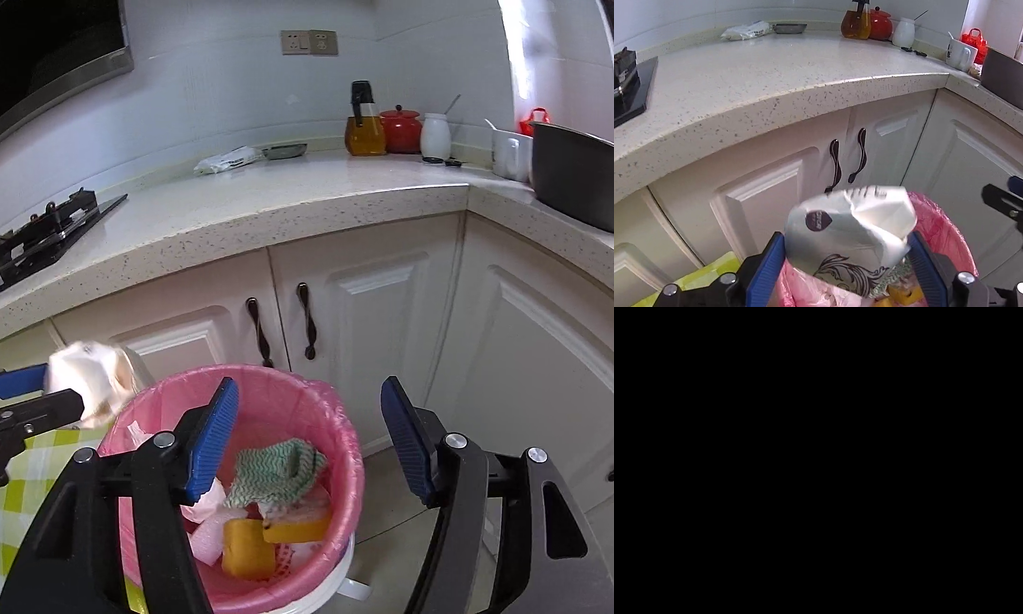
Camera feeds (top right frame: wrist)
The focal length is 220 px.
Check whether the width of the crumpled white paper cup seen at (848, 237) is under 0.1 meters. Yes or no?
yes
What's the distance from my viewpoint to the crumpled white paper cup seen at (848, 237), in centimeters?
10.6 centimeters
